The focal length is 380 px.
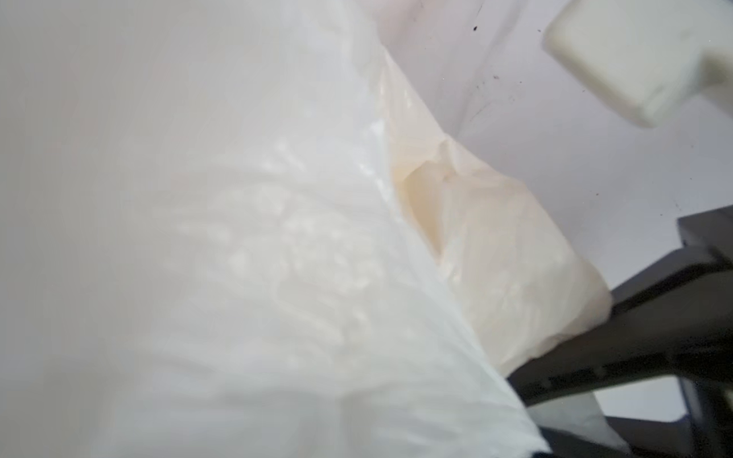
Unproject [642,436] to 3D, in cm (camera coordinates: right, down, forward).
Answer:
(8.3, 6.0, 13.4)

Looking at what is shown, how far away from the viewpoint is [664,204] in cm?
30.3

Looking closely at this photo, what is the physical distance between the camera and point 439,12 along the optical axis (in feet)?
0.929

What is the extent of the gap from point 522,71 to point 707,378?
0.232 m

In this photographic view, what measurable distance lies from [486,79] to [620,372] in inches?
8.19

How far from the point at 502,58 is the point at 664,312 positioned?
220 mm

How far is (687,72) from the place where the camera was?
90mm

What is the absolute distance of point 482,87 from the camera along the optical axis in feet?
0.895

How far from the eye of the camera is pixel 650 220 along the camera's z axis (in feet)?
0.955

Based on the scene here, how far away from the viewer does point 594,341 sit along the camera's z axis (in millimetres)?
117

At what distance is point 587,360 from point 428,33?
219 mm

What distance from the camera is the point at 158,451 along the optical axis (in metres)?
0.104

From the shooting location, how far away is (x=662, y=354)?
109mm

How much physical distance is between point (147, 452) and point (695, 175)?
1.266 ft

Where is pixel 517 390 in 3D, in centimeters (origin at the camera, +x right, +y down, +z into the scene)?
(4.4, 4.6, 12.5)

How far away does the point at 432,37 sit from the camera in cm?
27.1

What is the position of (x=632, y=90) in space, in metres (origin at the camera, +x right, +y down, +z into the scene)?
(0.054, -0.027, 0.095)

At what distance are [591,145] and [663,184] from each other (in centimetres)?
6.1
